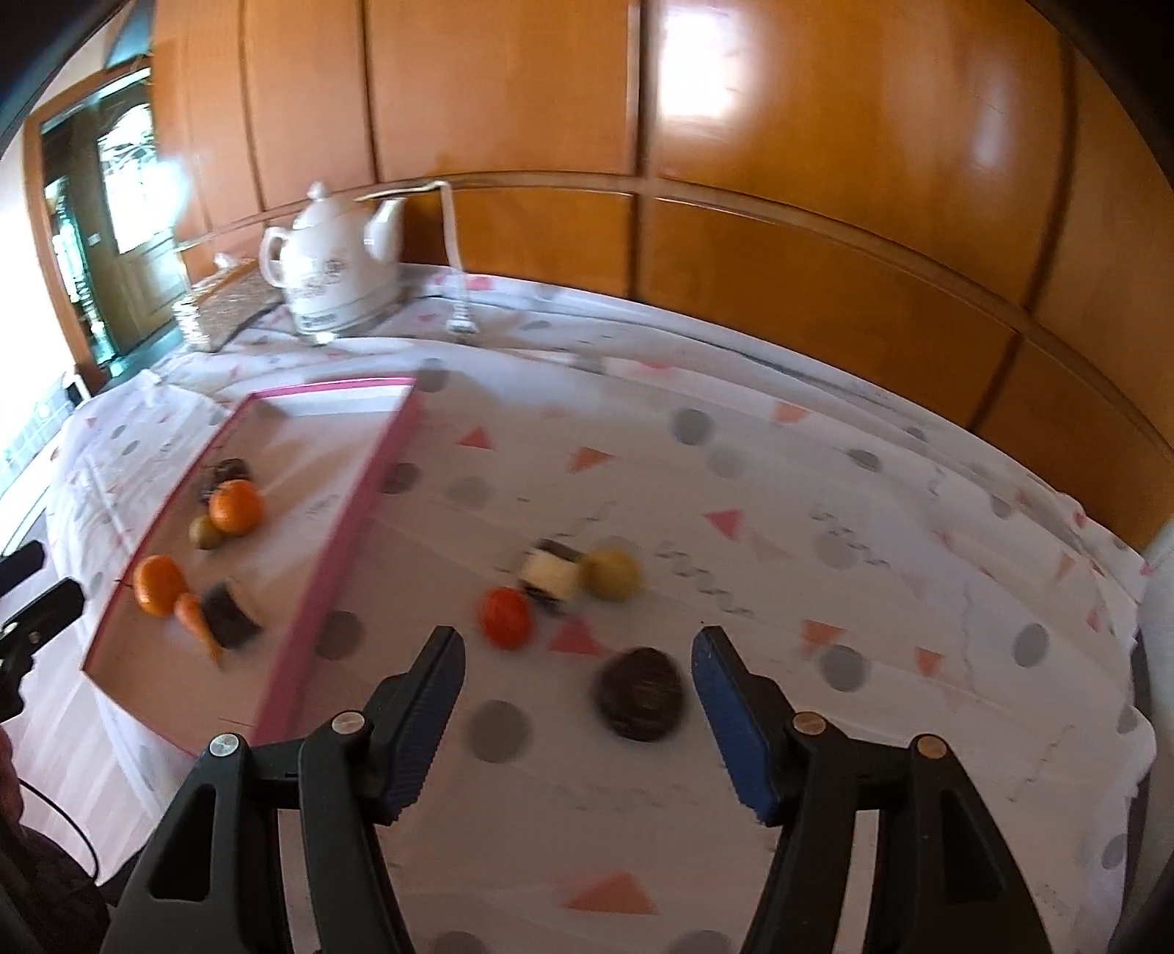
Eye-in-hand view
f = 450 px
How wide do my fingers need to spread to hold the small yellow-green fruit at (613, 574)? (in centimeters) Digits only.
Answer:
2.9
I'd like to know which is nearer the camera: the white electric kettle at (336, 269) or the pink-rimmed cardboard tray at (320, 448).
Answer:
pink-rimmed cardboard tray
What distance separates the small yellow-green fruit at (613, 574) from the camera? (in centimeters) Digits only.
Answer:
22.8
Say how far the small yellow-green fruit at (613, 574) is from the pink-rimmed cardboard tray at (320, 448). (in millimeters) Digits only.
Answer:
251
